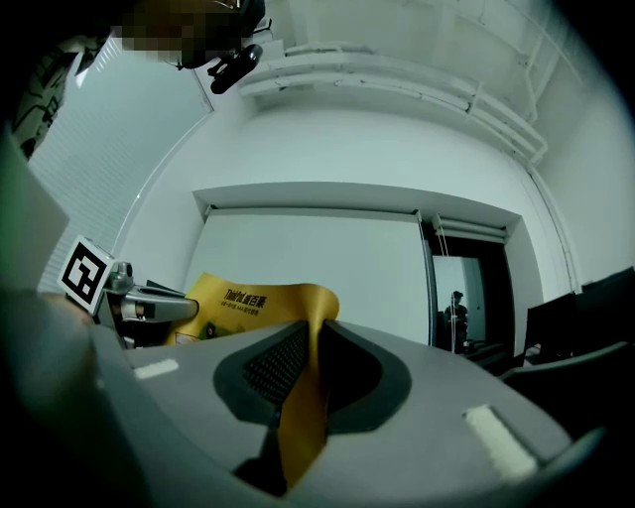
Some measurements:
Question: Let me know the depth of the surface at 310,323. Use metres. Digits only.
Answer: 0.107

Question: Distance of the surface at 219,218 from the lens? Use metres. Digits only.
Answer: 0.811

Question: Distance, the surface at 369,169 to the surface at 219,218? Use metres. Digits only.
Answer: 0.887

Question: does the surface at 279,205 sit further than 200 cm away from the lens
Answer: nope

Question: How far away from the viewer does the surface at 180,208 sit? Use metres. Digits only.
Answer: 0.669

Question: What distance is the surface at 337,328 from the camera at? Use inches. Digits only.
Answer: 3.7

